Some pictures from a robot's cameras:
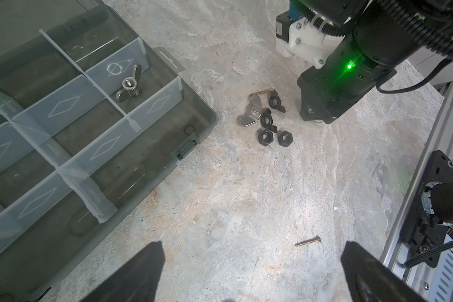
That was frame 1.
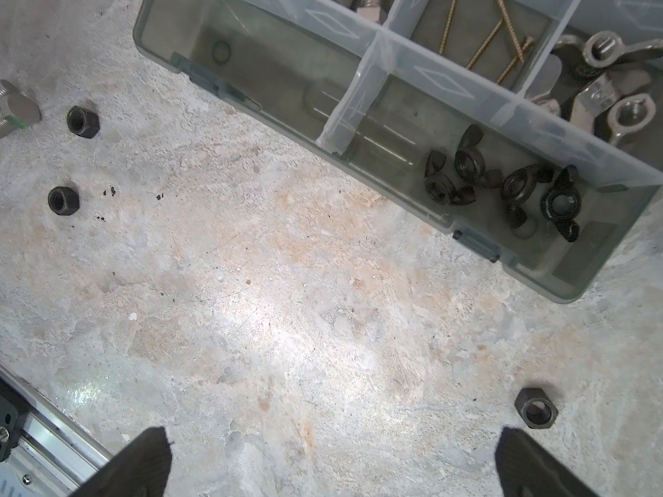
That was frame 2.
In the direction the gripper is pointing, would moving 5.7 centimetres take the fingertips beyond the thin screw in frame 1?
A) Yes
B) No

B

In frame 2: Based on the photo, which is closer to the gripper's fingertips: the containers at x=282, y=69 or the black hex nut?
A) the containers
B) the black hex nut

B

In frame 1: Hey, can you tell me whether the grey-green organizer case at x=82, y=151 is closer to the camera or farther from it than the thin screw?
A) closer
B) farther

A

